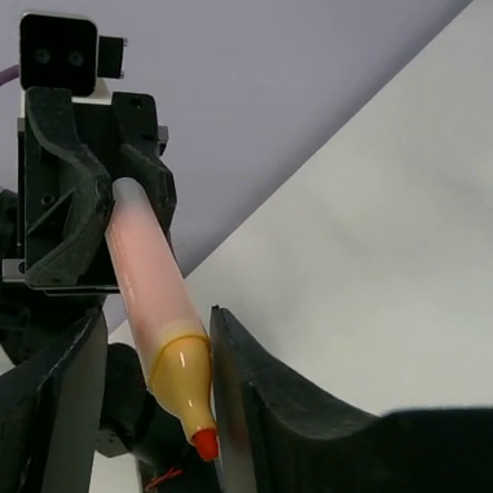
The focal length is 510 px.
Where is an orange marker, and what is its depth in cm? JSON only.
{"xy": [171, 340], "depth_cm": 12.6}
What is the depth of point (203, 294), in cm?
66.8
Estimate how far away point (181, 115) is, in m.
0.651
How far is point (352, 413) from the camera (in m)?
0.075
